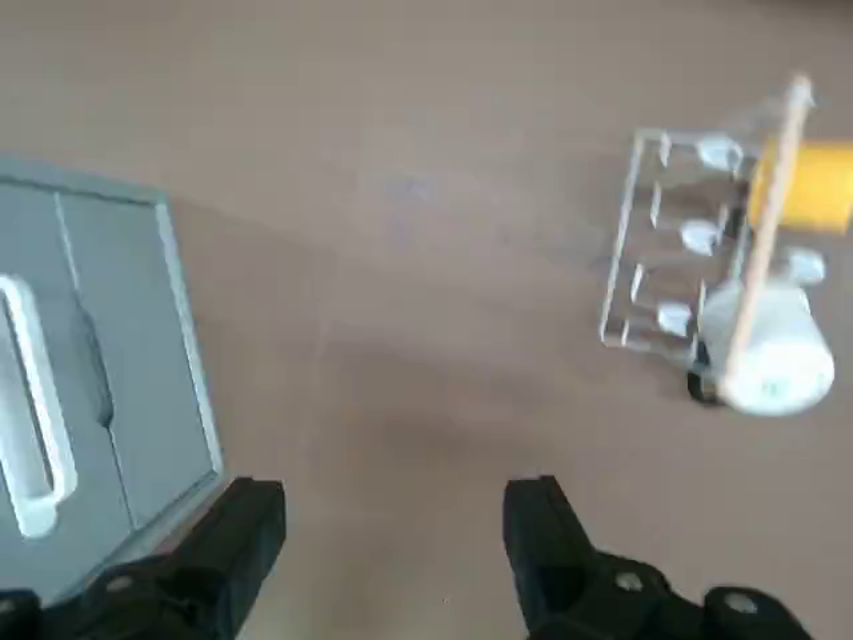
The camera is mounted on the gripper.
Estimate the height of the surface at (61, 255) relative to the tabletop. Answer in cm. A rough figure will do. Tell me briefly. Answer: It's 17 cm up.
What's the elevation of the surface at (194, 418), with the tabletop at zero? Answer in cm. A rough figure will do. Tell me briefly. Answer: It's 3 cm up.
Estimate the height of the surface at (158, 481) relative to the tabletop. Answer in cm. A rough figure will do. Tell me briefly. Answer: It's 11 cm up.
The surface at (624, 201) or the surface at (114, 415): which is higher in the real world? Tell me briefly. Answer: The surface at (114, 415) is higher.
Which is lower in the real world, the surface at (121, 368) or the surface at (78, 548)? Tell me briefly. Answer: The surface at (121, 368) is lower.
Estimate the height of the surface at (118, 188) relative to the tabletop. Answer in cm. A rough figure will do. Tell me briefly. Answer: Its height is 8 cm.
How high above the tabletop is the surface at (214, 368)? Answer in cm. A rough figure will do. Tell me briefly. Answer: Its height is 0 cm.
